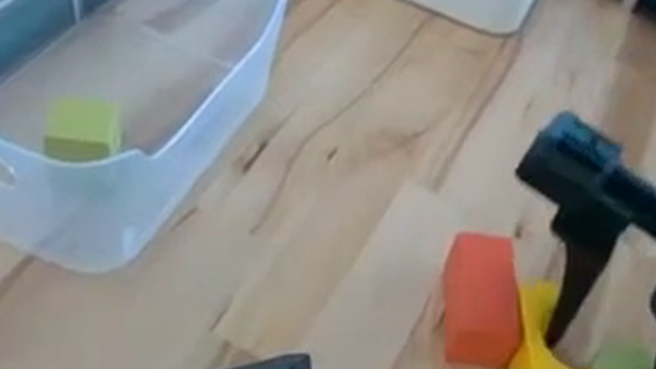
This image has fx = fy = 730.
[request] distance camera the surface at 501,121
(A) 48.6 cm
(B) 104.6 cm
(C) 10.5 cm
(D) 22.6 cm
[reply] A
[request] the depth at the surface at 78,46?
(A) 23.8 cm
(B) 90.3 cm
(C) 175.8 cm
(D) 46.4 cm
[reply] D
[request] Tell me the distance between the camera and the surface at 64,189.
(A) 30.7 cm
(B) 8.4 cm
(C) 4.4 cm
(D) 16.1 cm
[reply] A
